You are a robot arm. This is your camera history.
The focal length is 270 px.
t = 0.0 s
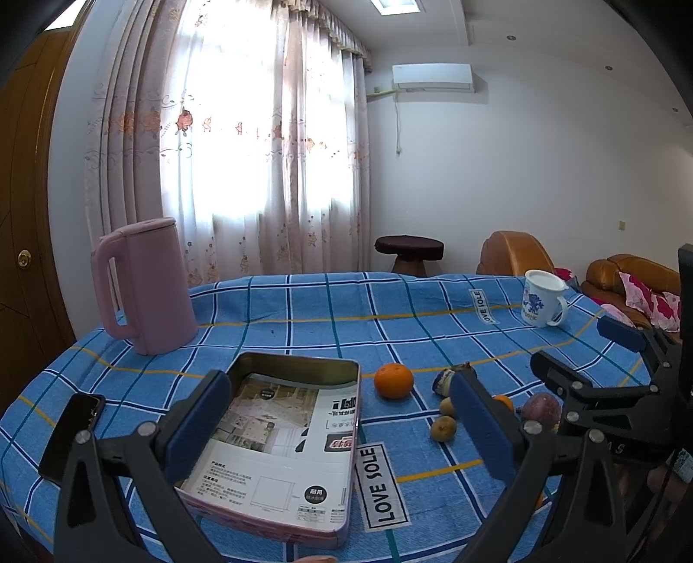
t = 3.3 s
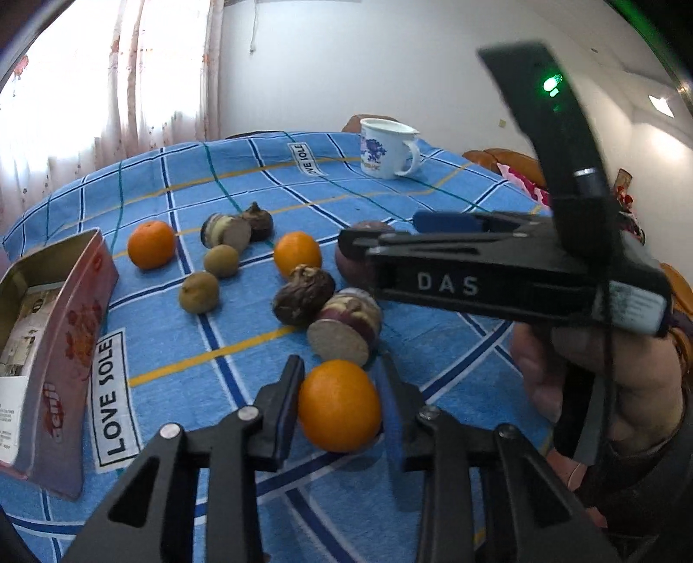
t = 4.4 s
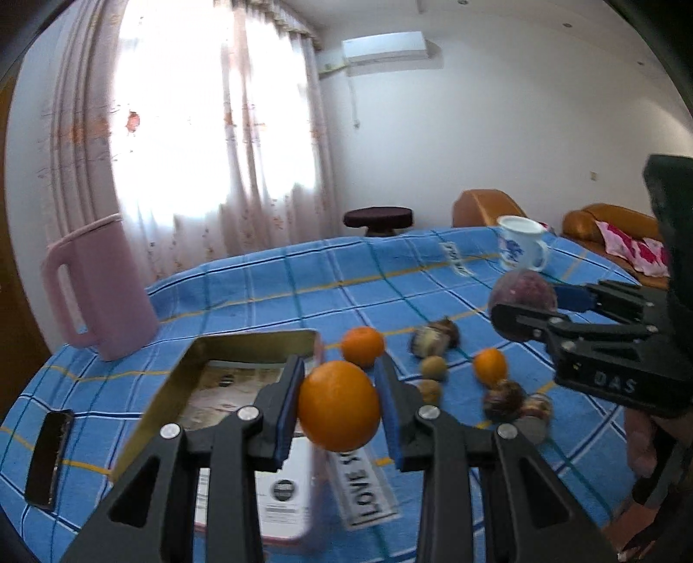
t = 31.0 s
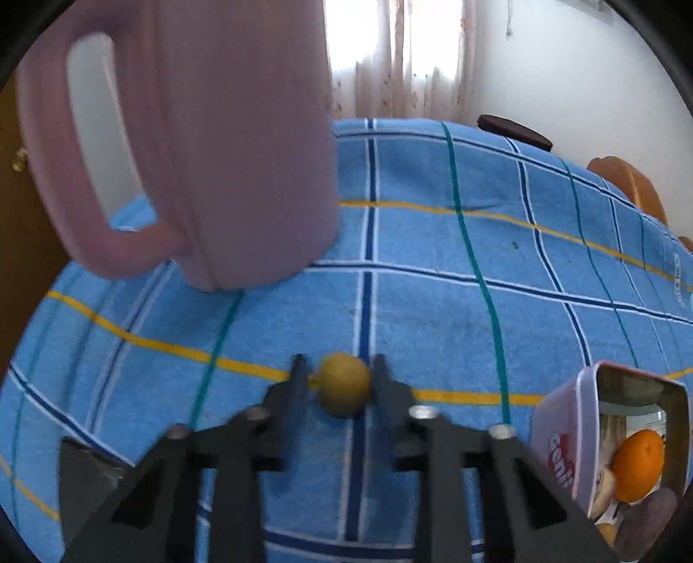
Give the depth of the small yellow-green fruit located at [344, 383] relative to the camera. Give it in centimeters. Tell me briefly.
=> Roughly 10.2 cm from the viewpoint.
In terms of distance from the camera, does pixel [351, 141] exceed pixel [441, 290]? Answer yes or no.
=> Yes.
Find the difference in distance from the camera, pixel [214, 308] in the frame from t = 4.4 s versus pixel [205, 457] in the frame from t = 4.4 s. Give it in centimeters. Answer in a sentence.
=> My estimate is 36.0 cm.
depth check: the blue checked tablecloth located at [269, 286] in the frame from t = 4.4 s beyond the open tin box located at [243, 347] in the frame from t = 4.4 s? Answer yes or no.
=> Yes.
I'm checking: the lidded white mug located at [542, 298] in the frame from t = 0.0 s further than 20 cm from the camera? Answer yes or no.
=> Yes.
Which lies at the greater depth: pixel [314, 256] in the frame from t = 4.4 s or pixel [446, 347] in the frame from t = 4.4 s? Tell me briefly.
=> Pixel [314, 256] in the frame from t = 4.4 s, I'd say.
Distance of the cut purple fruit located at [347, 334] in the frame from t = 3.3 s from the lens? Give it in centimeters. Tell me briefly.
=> 12.5 cm.
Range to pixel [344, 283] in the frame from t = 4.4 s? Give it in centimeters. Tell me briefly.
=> Close to 45.1 cm.
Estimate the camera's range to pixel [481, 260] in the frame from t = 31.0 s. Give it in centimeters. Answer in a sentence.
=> I'd say 17.3 cm.
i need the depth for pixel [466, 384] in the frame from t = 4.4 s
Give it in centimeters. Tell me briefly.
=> About 22.7 cm.
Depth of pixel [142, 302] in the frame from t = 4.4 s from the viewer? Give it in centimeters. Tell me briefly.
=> Roughly 35.2 cm from the viewpoint.
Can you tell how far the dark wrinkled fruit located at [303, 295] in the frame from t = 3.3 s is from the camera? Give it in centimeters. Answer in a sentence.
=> It's about 14.2 cm away.
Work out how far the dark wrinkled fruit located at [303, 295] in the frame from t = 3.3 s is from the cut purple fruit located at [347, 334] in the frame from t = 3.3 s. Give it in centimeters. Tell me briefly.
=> About 3.4 cm, straight-line.
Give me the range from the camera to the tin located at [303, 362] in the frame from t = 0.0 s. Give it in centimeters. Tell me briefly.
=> 30.5 cm or so.
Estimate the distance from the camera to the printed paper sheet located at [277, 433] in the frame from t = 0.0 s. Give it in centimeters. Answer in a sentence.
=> That's 24.5 cm.
